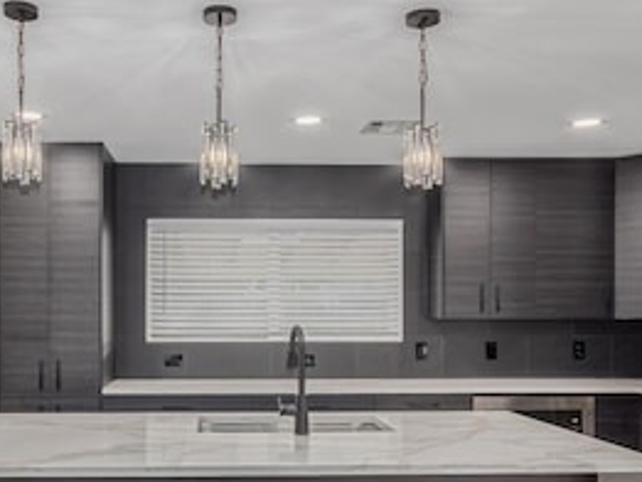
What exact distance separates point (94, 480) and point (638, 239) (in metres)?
4.07

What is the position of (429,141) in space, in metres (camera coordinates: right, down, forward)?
(0.35, -0.32, 2.85)

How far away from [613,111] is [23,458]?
3.44m

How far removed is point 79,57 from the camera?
327 cm

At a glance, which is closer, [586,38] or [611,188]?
[586,38]

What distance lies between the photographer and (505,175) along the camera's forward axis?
5628 mm

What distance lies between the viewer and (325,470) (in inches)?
94.2

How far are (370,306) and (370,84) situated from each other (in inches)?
85.4

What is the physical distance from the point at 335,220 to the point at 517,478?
3026mm

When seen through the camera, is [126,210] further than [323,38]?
Yes

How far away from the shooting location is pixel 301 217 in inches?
221

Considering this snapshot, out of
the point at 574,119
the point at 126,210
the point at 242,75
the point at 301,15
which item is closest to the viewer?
the point at 301,15

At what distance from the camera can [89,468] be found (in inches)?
91.3

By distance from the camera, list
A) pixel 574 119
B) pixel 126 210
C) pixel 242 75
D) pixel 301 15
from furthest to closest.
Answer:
pixel 126 210
pixel 574 119
pixel 242 75
pixel 301 15

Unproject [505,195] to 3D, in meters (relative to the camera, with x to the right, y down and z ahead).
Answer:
(1.18, -0.27, 5.61)

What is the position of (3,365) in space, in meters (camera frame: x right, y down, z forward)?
(-1.87, 0.73, 4.59)

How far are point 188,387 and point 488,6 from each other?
2945 millimetres

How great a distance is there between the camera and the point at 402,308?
5.68 m

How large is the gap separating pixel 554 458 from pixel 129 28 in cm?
204

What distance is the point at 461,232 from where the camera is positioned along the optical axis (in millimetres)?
5532

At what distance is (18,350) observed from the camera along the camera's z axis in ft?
15.1

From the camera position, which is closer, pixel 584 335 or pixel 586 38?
pixel 586 38

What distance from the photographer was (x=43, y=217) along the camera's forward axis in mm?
4704
